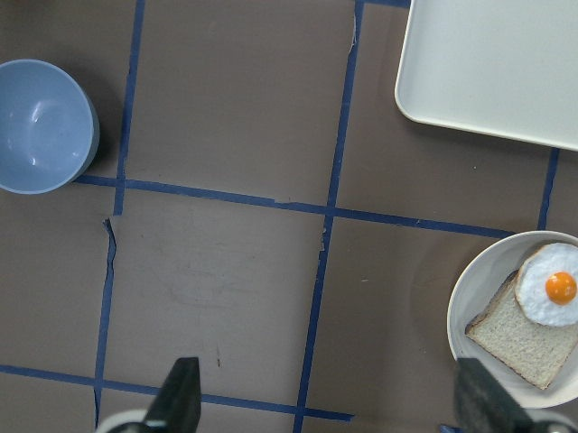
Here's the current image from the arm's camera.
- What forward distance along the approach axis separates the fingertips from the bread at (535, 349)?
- Still 29.7 cm.
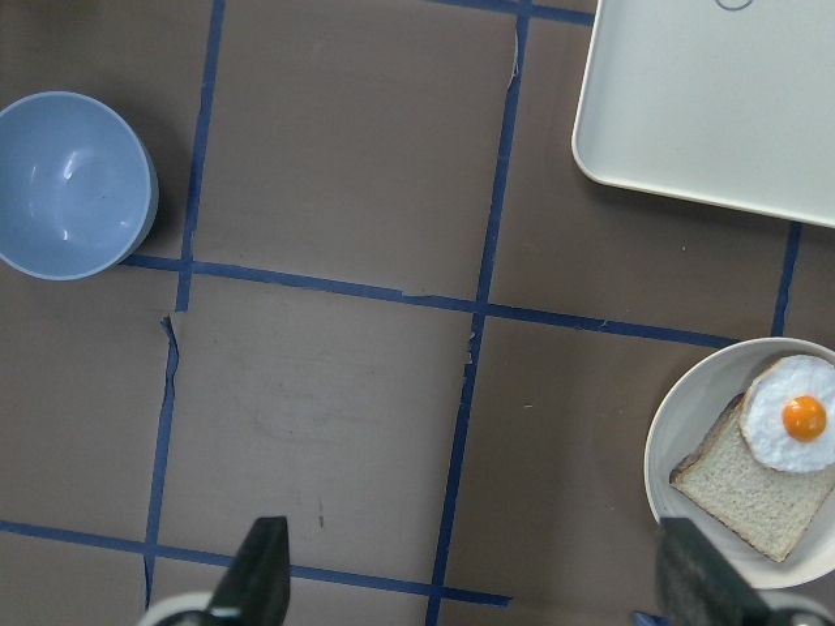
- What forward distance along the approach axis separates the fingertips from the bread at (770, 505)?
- Still 30.8 cm.
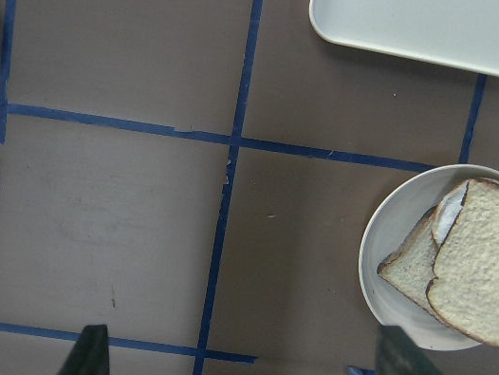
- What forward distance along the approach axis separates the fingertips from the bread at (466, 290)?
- Still 29.2 cm.
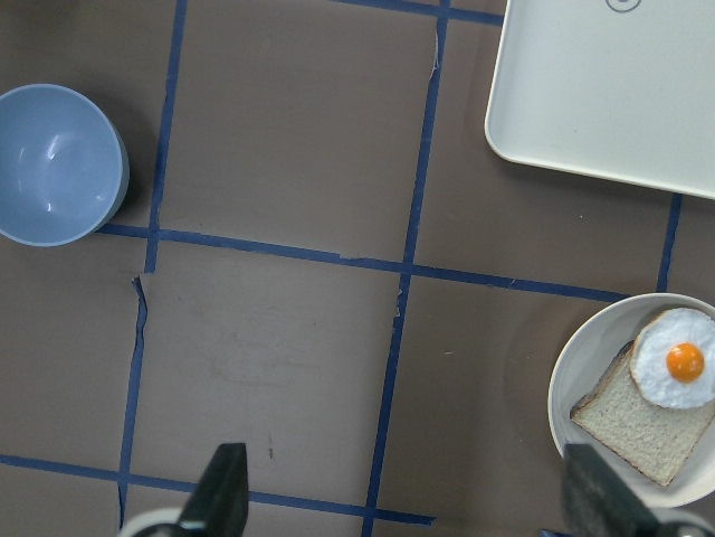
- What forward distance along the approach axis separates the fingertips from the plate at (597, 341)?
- Still 32.2 cm.
